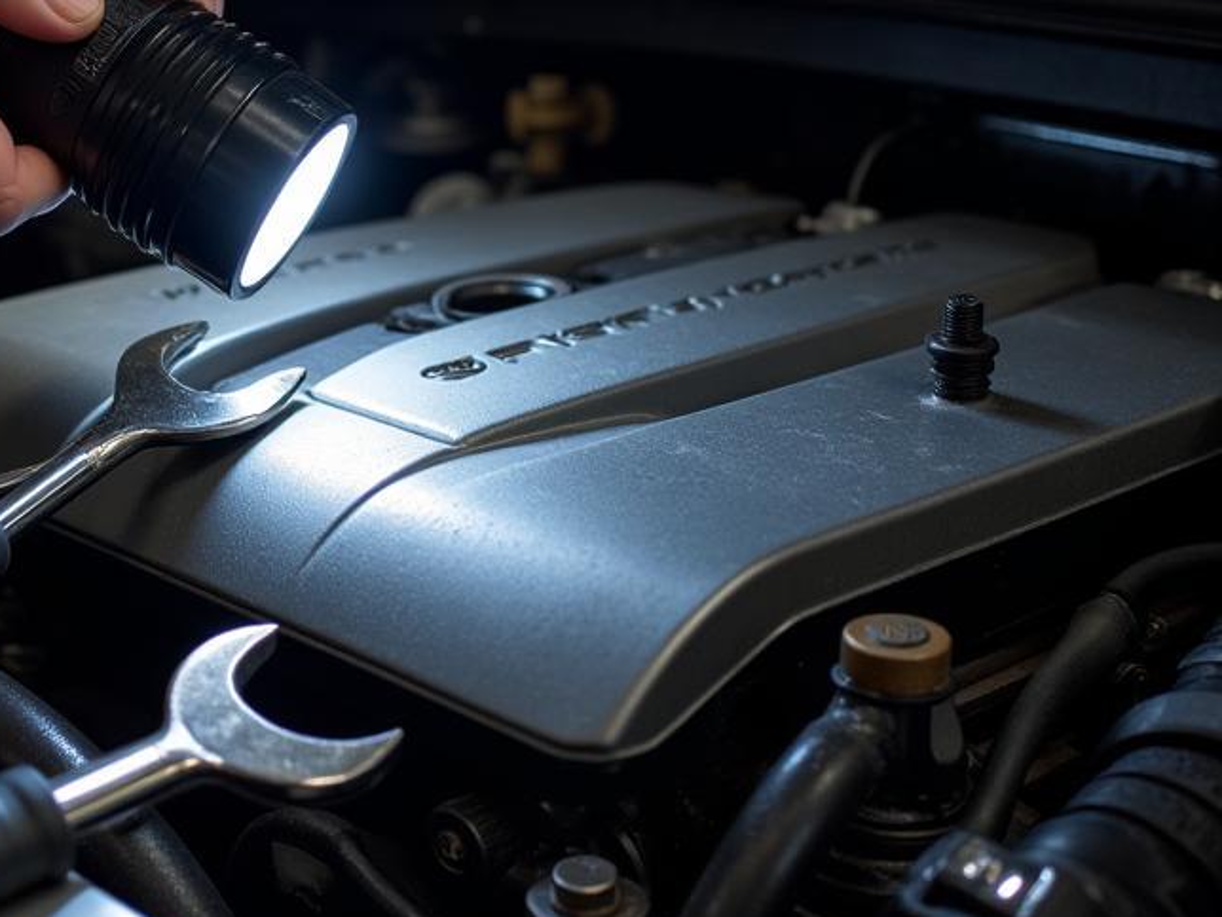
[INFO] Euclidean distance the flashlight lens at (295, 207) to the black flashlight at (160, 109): 5 centimeters.
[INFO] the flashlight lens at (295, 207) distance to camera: 86 centimeters.
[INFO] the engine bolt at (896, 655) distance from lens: 76 centimeters.
